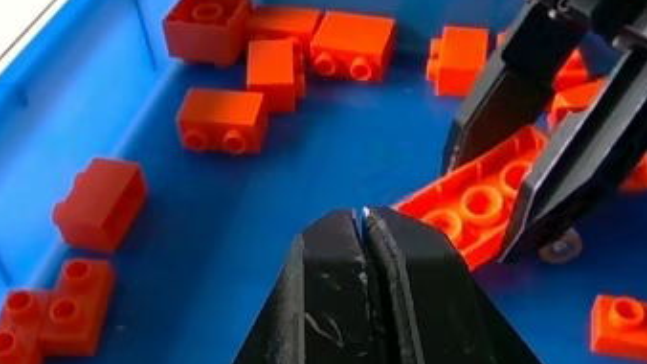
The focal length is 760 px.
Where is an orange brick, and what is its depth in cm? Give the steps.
Position in the image: (276, 62)
Opposite edges: (276, 41), (276, 112)
Size in pixels = 112 - 41 = 71 px
True size ≈ 3.0 cm
Distance = focal length × true size / size in pixels = 760 × 3.0 / 71 = 32.1 cm
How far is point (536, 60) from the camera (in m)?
0.243
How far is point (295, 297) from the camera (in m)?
0.073
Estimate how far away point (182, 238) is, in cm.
26.1
